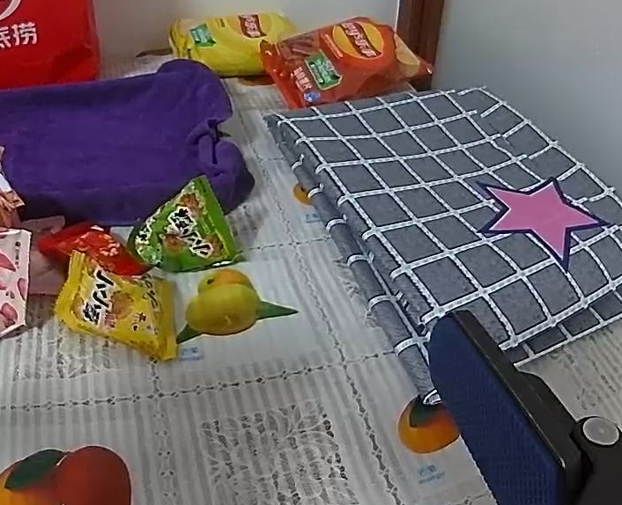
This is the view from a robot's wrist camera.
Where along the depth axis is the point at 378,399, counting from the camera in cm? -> 33.9
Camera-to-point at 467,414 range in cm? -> 10.1
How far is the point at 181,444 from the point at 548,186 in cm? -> 38.2
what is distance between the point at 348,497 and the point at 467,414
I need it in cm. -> 21.7
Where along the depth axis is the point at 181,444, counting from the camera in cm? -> 30.3
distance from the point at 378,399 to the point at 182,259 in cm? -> 17.5
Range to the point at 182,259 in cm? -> 39.6
